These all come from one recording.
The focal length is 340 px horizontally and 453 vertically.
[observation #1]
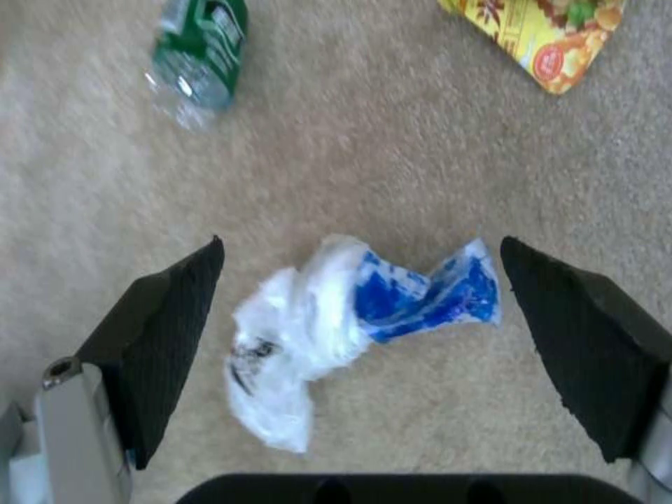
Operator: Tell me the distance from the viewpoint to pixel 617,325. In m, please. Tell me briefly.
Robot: The camera is separated from pixel 617,325 by 0.077 m.
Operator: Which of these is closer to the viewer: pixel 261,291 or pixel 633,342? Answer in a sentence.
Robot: In the comparison between pixel 261,291 and pixel 633,342, the closer to the camera is pixel 633,342.
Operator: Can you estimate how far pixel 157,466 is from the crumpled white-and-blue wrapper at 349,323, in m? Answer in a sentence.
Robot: Going straight from the crumpled white-and-blue wrapper at 349,323 to pixel 157,466 covers 0.195 m.
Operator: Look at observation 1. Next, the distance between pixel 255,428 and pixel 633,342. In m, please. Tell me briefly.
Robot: The Euclidean distance from pixel 255,428 to pixel 633,342 measures 0.214 m.
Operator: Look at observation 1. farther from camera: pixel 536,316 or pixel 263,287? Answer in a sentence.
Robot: Between pixel 536,316 and pixel 263,287, the greater distance from the camera belongs to pixel 263,287.
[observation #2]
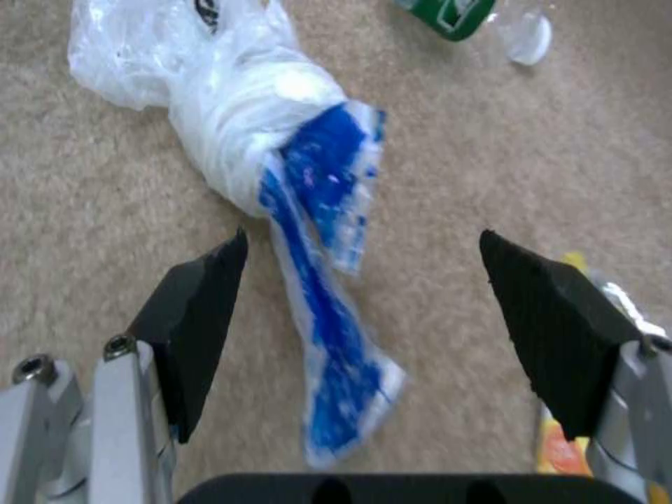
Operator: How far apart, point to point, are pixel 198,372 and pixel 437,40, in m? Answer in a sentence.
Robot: Measured in 3D, the distance from pixel 198,372 to pixel 437,40 is 0.303 m.
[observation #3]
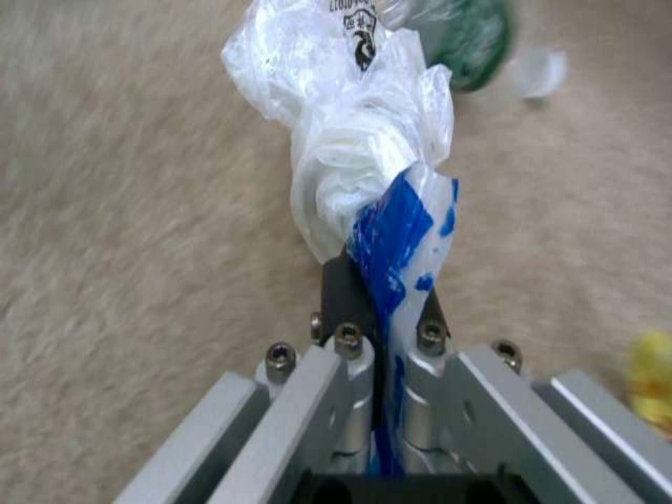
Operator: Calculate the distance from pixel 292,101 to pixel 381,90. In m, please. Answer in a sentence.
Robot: The actual distance between pixel 292,101 and pixel 381,90 is close to 0.042 m.
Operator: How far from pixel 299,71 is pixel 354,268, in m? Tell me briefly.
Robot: The 3D distance between pixel 354,268 and pixel 299,71 comes to 0.081 m.
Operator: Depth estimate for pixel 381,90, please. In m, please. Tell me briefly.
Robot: The distance from the camera to pixel 381,90 is 0.149 m.
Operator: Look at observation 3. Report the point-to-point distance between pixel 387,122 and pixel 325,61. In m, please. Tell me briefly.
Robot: Straight-line distance, pixel 387,122 to pixel 325,61: 0.044 m.
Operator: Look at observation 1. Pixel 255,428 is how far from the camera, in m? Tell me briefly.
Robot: In camera coordinates, pixel 255,428 has a depth of 0.233 m.
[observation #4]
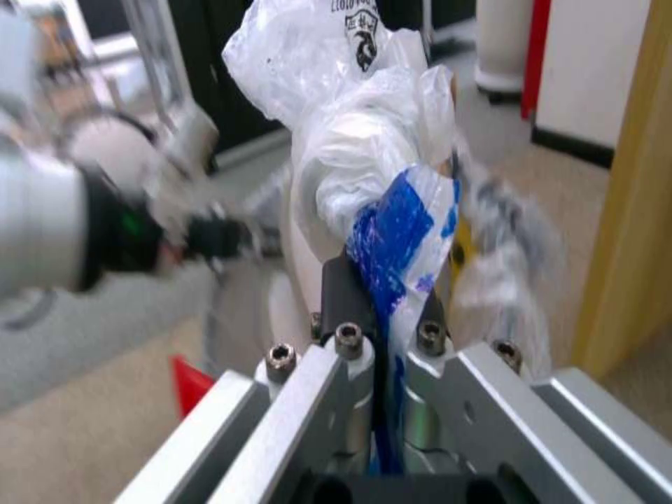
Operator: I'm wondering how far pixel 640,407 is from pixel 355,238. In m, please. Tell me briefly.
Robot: The Euclidean distance from pixel 355,238 to pixel 640,407 measures 0.571 m.
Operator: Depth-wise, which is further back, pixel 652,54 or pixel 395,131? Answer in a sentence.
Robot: Between pixel 652,54 and pixel 395,131, the object deeper in the scene is pixel 652,54.
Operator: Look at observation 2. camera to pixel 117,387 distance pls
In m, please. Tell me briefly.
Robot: Pixel 117,387 lies at roughly 0.066 m from the camera.
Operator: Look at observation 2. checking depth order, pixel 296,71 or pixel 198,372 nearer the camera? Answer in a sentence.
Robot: Weighing pixel 296,71 against pixel 198,372 for camera distance, the nearer is pixel 198,372.
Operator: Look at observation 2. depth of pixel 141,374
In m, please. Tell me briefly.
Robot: In camera coordinates, pixel 141,374 has a depth of 0.070 m.
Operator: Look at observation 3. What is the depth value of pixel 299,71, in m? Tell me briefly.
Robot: The camera sees pixel 299,71 at a depth of 0.161 m.
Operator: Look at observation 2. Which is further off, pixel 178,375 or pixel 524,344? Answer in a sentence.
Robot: Between pixel 178,375 and pixel 524,344, the one lying at greater depth is pixel 524,344.
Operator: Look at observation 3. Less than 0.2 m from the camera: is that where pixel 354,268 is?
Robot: Yes
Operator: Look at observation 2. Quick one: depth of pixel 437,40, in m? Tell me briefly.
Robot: The picture puts pixel 437,40 at a depth of 0.307 m.
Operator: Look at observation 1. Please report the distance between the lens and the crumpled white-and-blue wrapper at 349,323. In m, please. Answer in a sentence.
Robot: The camera is separated from the crumpled white-and-blue wrapper at 349,323 by 0.219 m.
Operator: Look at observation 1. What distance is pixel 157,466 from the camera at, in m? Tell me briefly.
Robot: The depth at pixel 157,466 is 0.279 m.
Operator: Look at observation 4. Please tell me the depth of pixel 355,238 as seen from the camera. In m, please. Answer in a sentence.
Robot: The distance from the camera to pixel 355,238 comes out to 0.125 m.
